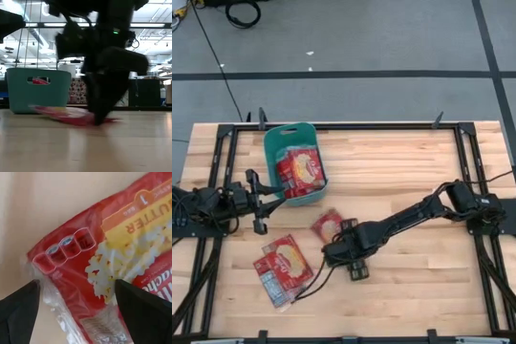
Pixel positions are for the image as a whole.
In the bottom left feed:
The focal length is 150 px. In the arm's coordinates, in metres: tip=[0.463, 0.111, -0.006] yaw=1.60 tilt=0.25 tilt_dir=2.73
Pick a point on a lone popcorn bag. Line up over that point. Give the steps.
Lone popcorn bag: at (137, 253)
Going straight down, the gripper lands at: (80, 284)
Error right in the image ≈ 0.038 m
Error up in the image ≈ 0.023 m
Image right, in the arm's axes = (cos(yaw), sin(yaw)) = (cos(1.60), sin(1.60)) = (-0.029, 1.000)
Image up, in the arm's axes = (-sin(yaw), cos(yaw)) = (-1.000, -0.029)
Move = error right * image right + error up * image up = 0.038 * (-0.029, 1.000) + 0.023 * (-1.000, -0.029) = (-0.024, 0.037) m
Goal = tip + move = (0.463, 0.111) + (-0.024, 0.037) = (0.439, 0.148) m
Length of the move = sqrt((-0.024)^2 + 0.037^2) = 0.044 m
Lined up already (within 0.02 m)? 0.044 >= 0.02, so no
